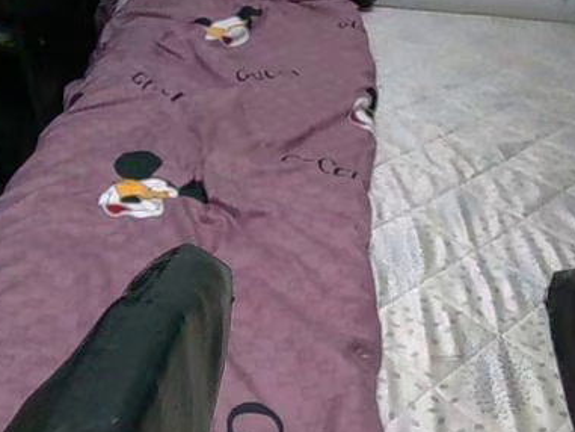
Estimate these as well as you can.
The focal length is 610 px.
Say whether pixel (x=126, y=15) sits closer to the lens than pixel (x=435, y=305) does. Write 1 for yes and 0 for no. 0
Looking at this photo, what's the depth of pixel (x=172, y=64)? 96.4 centimeters.
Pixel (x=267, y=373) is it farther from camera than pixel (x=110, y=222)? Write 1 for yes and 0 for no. 0
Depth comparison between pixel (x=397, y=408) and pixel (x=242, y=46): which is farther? Pixel (x=242, y=46).
